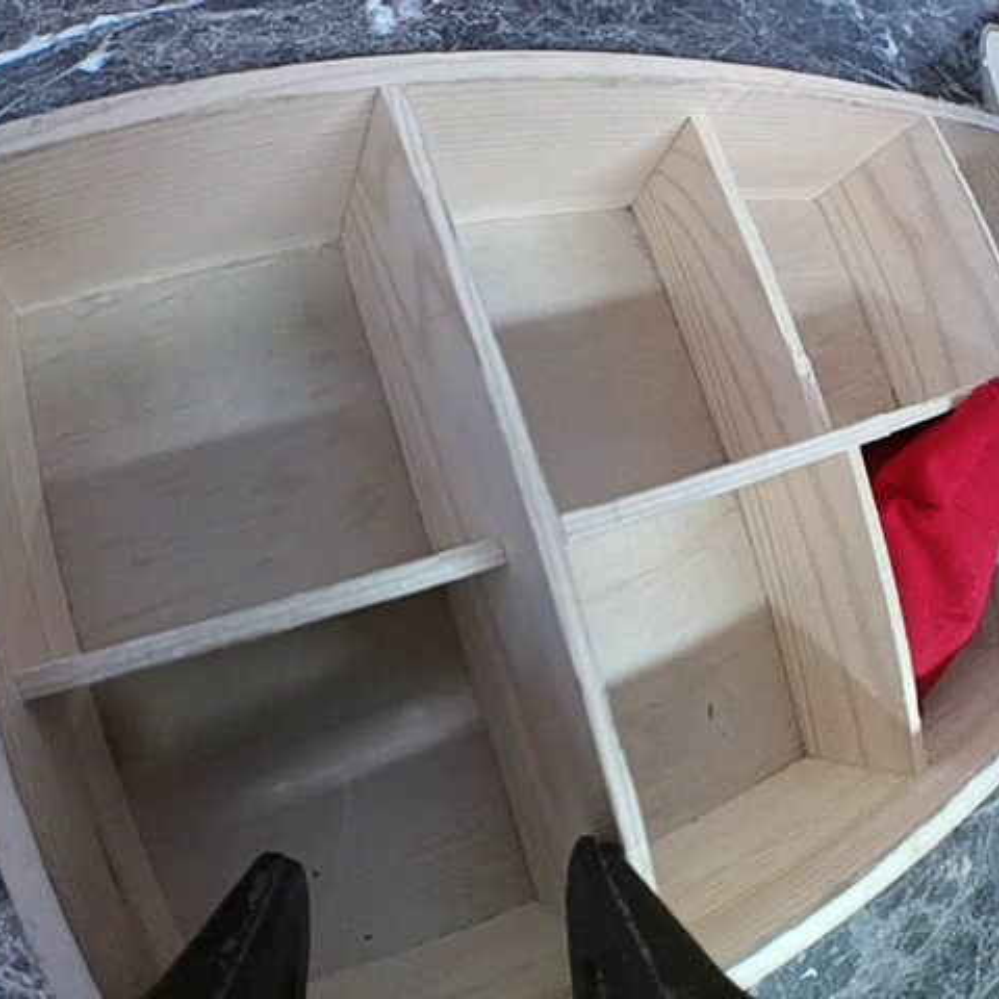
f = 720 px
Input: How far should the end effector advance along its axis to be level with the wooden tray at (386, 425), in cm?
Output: 7.4
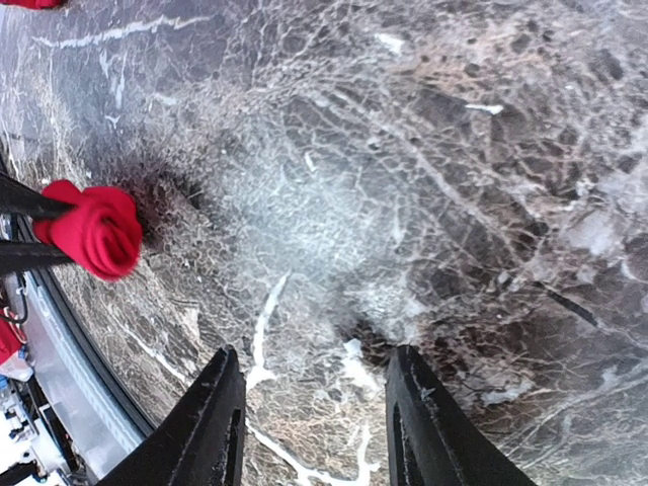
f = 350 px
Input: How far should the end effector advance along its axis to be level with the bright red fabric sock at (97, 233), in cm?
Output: 4.2
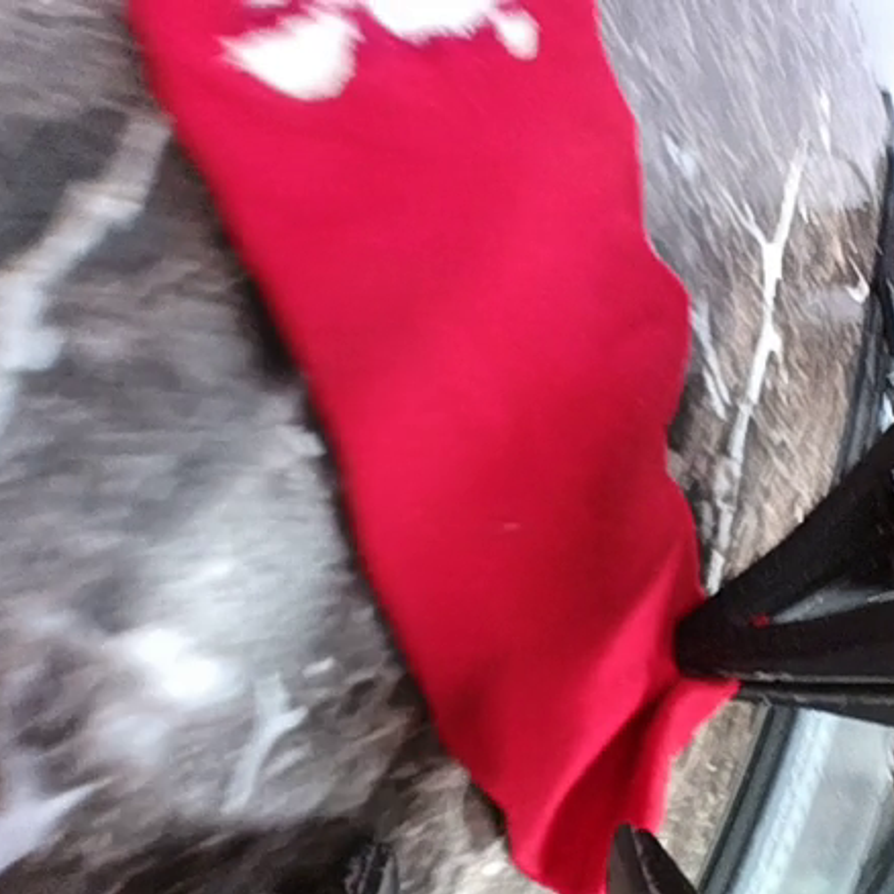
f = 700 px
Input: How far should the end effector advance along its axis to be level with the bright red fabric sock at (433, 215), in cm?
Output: 3.8
